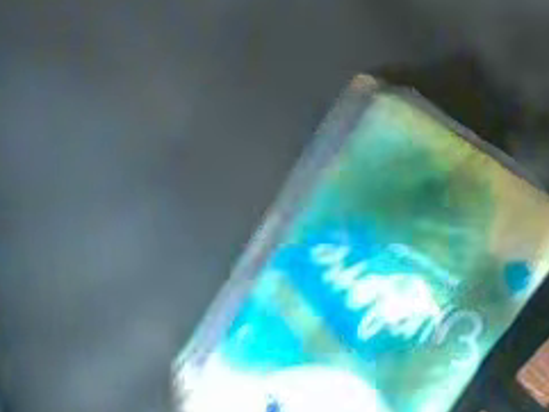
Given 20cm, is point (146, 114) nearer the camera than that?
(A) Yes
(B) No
(A) Yes
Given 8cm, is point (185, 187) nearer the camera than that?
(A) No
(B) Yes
(A) No
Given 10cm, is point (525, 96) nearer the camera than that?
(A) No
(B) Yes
(A) No
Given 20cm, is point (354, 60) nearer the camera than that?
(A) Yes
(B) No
(A) Yes
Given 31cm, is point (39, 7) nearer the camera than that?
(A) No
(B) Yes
(B) Yes
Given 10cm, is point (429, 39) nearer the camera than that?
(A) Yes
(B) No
(B) No
